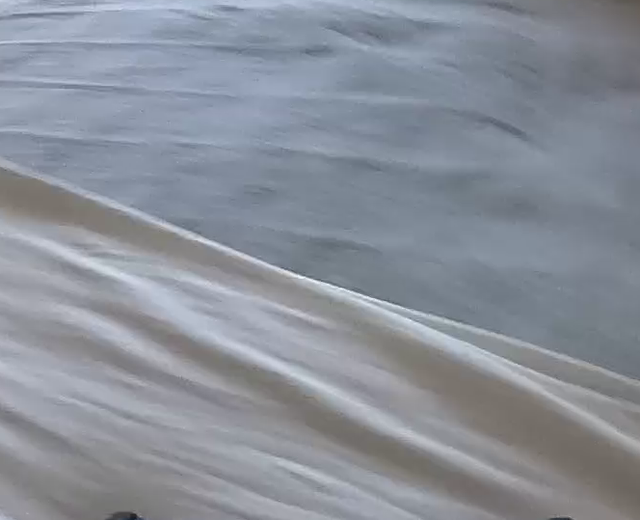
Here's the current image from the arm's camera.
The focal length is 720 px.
what depth is the surface at (544, 242) at
Answer:
256 millimeters
I'd like to know how much farther the surface at (606, 111) is than the surface at (20, 337) from where the camera is.
Answer:
155 millimeters
For this image, is the surface at (473, 13) less than 700 millimeters away from the camera?
Answer:
yes
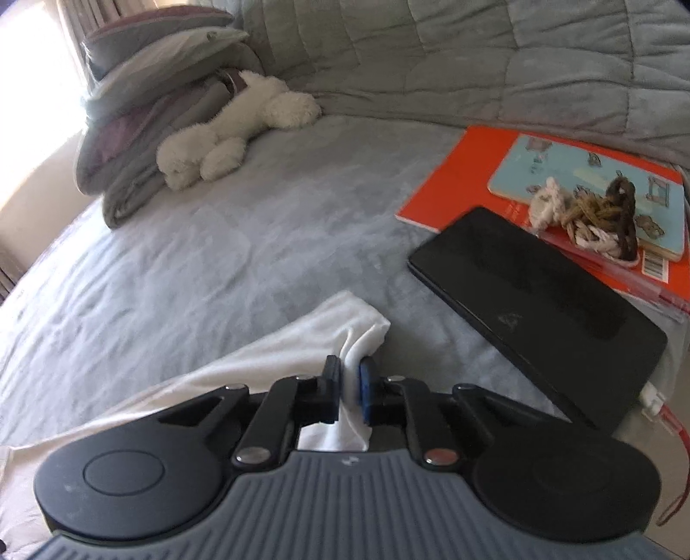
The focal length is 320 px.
what depth is the surface at (134, 328) at
Answer:
269 millimeters
For this image, is the surface at (452, 73) less than 180 millimeters away from the camera?
Answer:
no
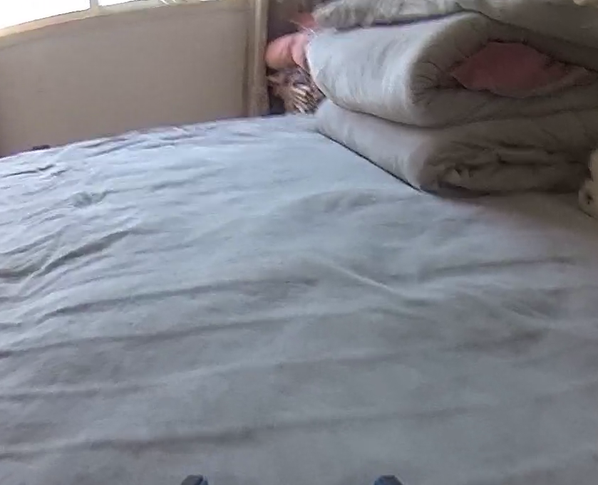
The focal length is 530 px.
what depth is the surface at (177, 417) at
Answer:
269 millimeters
For this image, is the surface at (323, 293) less than 200 millimeters away from the camera?
Answer:
no
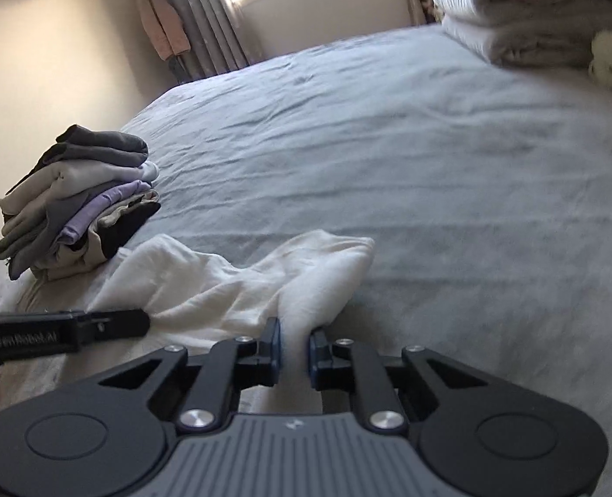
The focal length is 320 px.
what depth is the surface at (251, 78) at
Answer:
1066 millimeters
For this image, is the surface at (65, 254) less than 200 millimeters away from the camera?
Answer:
no
